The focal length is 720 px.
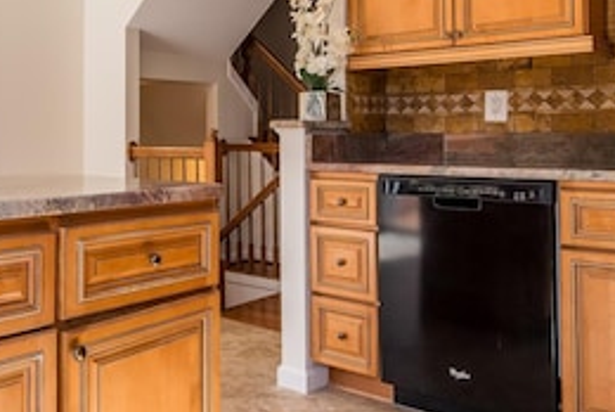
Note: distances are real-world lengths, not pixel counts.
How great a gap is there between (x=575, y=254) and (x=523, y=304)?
0.24 m

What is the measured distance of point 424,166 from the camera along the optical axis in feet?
9.12

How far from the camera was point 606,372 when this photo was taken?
2.55 metres

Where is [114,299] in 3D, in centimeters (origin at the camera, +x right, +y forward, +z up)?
(-40, 148, -19)

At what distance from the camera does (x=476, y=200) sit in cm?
268

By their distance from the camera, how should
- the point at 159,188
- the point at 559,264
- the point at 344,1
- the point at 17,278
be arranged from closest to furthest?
the point at 17,278 → the point at 159,188 → the point at 559,264 → the point at 344,1

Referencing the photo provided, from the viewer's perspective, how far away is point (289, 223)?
318 centimetres

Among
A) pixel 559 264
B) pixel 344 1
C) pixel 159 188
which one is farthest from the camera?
pixel 344 1

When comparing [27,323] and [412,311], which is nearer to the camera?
[27,323]

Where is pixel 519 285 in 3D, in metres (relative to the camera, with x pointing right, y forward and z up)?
(0.69, 2.64, -0.25)

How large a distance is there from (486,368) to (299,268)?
833 mm

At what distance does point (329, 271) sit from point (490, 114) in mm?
991

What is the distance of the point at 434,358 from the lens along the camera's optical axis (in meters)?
2.85

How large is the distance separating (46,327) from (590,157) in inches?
94.0

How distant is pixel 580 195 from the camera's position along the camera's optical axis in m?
2.53

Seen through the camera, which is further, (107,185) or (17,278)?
(107,185)

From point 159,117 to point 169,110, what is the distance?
102mm

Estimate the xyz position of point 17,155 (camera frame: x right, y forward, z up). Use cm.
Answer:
(-186, 438, 32)

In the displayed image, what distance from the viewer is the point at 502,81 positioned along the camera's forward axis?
10.7 feet

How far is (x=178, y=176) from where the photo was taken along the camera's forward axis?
4.53 metres

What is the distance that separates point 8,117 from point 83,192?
3263 millimetres

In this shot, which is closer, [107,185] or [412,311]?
[107,185]

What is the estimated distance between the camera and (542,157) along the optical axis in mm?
3155
